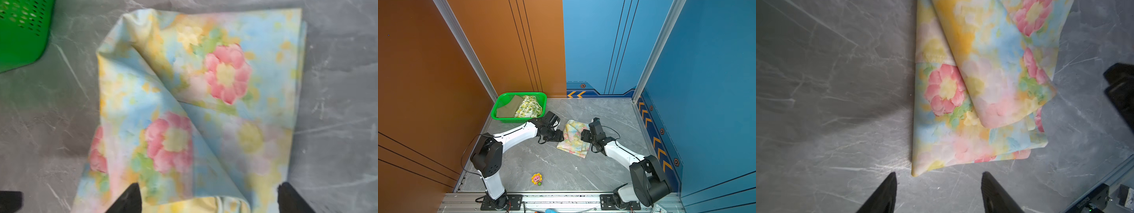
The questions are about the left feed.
Seen from the camera, the skirt near x=209, y=98 lies at a depth of 0.18m.
